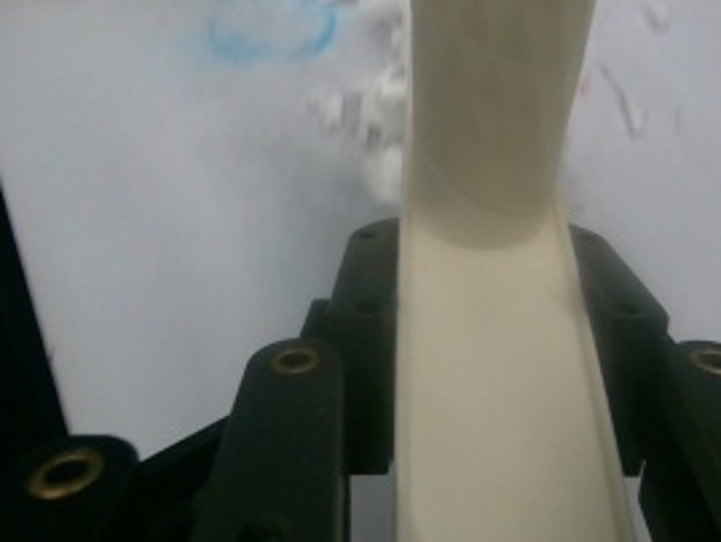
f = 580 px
Q: What's the z-distance of pixel (671, 393) from the camera? No need to be exact.
A: Roughly 7 cm from the viewpoint.
Q: From the camera, how far is pixel (641, 291)? No need to be exact.
A: The camera is 8 cm from pixel (641, 291).
Q: How far into the scene is pixel (146, 358), counting from the camera? No need to be exact.
A: 17 cm, roughly.
Q: Say the depth of pixel (703, 87). No need to be exact.
A: It's roughly 21 cm from the lens.
Q: Camera distance of pixel (507, 358)? No need to be exact.
A: It's 8 cm away.
Q: 41 cm: is pixel (312, 232) farther than that from the camera? Reply YES or NO.
A: NO
